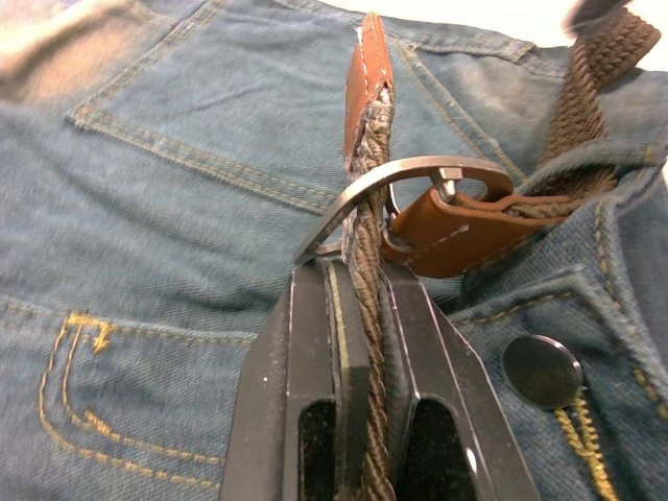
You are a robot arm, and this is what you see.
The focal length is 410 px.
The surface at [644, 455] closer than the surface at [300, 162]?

yes

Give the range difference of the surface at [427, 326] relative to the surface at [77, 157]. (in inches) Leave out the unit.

-4.4

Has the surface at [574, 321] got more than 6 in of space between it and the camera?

no

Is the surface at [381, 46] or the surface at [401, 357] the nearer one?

surface at [401, 357]

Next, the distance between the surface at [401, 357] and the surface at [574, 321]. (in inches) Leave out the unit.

1.7

